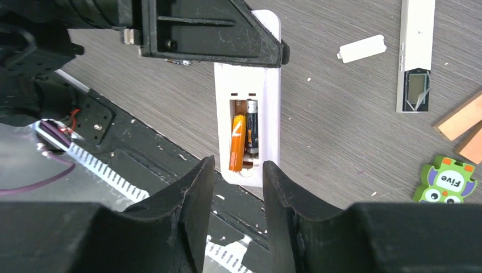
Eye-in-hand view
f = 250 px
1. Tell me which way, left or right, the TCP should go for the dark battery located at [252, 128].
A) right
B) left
A) right
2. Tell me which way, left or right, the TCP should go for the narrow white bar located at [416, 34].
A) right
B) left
A) right
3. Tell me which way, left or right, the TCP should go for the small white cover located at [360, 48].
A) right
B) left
A) right
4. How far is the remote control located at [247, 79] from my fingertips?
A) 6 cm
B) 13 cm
A) 6 cm
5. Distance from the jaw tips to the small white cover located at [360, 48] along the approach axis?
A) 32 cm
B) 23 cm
B) 23 cm
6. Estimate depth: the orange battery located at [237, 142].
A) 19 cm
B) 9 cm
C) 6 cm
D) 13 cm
A) 19 cm
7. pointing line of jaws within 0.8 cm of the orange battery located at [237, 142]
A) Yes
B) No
B) No
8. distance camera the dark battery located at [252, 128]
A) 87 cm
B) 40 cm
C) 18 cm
C) 18 cm
